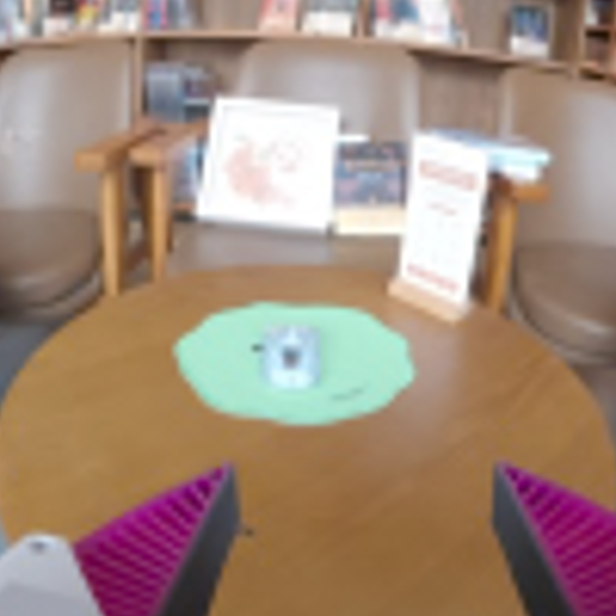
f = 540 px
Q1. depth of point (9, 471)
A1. 397 mm

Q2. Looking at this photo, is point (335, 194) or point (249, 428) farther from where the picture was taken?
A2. Point (335, 194)

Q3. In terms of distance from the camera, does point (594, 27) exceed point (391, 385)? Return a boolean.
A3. True

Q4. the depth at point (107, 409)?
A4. 487 mm

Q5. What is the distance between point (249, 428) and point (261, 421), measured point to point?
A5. 14 mm

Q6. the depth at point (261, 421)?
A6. 491 mm

